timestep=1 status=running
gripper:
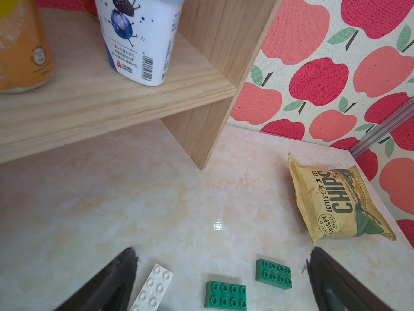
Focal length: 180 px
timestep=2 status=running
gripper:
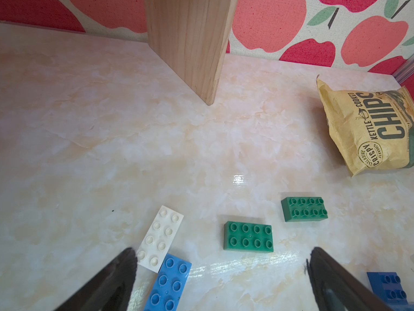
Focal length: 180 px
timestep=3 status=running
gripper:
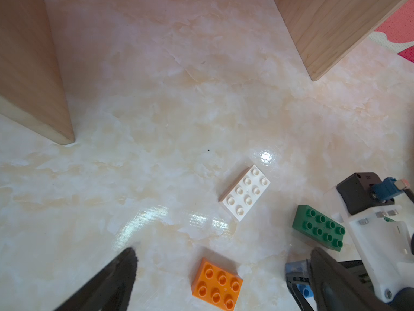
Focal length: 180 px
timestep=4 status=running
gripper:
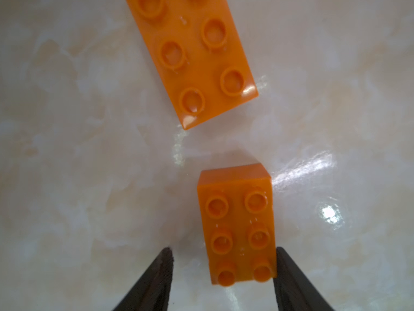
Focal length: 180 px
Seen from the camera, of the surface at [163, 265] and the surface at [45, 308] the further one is the surface at [45, 308].
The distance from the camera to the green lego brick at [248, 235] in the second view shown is 239 mm.
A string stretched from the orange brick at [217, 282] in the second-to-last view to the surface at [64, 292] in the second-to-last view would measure 150 mm.
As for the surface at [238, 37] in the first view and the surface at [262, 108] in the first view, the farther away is the surface at [262, 108] in the first view.
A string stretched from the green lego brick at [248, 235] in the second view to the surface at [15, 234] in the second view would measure 271 mm.
